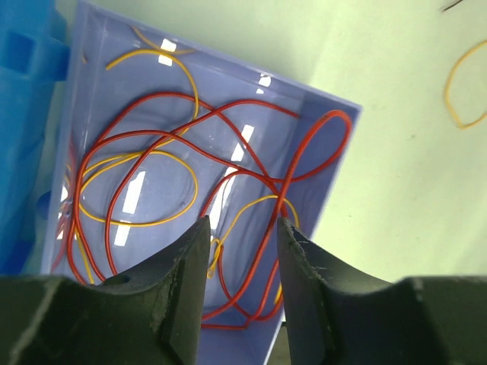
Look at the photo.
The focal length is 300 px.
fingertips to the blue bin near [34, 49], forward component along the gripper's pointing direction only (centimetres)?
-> 1.1 centimetres
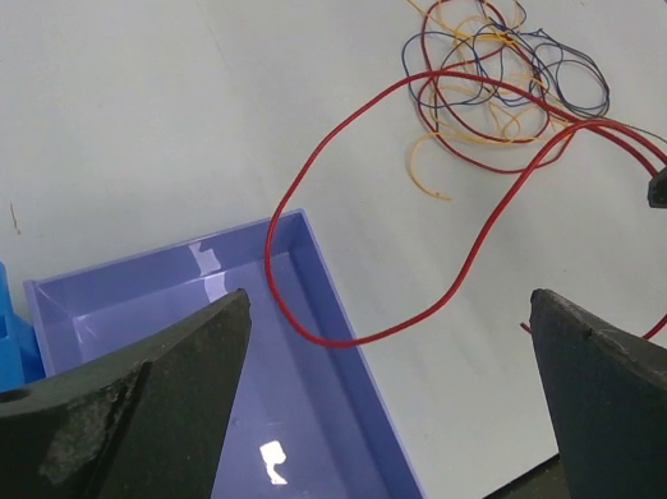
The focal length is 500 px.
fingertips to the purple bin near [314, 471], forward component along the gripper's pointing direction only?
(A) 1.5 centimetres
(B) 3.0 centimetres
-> (A)
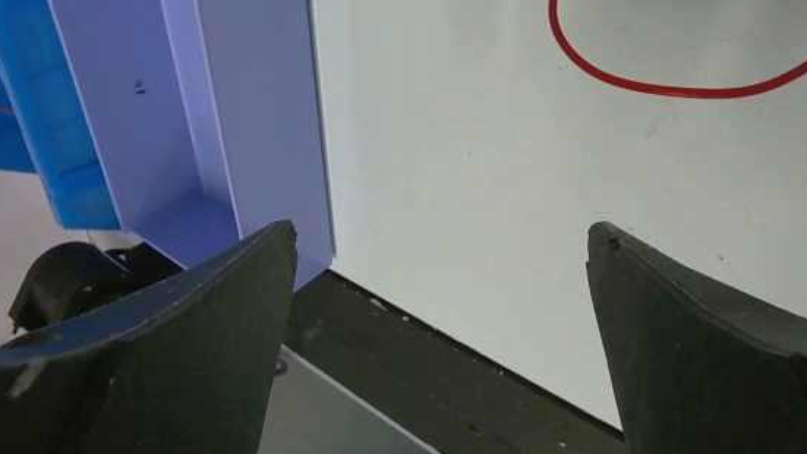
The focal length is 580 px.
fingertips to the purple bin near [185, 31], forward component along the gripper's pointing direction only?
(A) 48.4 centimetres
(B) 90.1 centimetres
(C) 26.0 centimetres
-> (C)
